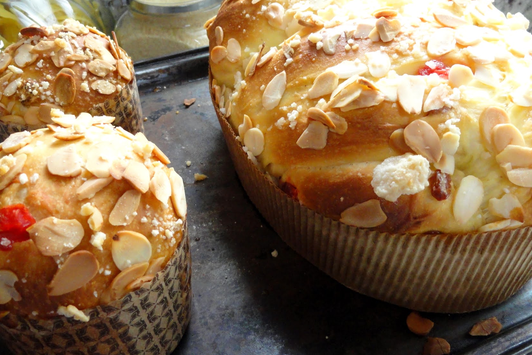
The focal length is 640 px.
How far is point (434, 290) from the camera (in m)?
0.247
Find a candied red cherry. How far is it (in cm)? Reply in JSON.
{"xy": [12, 218], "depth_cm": 20.3}
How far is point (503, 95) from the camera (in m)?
0.230
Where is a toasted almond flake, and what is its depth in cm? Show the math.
Location: (56, 235)
Endpoints: (30, 236), (83, 234)
Size in pixels = sqrt((83 - 30)^2 + (236 - 234)^2) = 53 px
Real size ≈ 1.7 cm
Distance from the camera = focal length * real size / size in pixels = 640 * 1.7 / 53 = 20.5 cm
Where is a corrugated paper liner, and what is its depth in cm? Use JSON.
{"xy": [108, 108], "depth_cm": 28.6}
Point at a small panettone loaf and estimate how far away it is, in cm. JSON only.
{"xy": [64, 217], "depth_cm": 20.6}
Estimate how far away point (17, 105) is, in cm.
27.6
